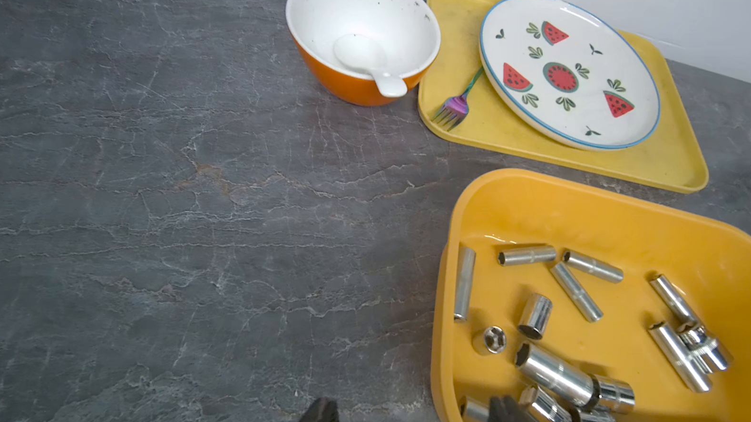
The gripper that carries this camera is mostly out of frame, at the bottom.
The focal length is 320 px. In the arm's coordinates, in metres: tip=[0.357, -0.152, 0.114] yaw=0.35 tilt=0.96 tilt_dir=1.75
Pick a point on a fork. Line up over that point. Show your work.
Fork: pixel (454, 109)
Where the gripper would land: (369, 406)
Error right in the picture ≈ 0.063 m
Error up in the picture ≈ 0.225 m
Picture right, in the arm's axes = (cos(yaw), sin(yaw)) = (cos(0.35), sin(0.35)) = (0.939, 0.343)
Picture up, in the arm's axes = (-sin(yaw), cos(yaw)) = (-0.343, 0.939)
Move = error right · picture right + error up · picture up = 0.063 · (0.939, 0.343) + 0.225 · (-0.343, 0.939) = (-0.018, 0.233) m
Goal = tip + move = (0.357, -0.152) + (-0.018, 0.233) = (0.339, 0.081) m
Distance to move = √((-0.018)² + 0.233²) = 0.234 m
Lined up to begin with (within 0.02 m)? 0.234 ≥ 0.02, so no
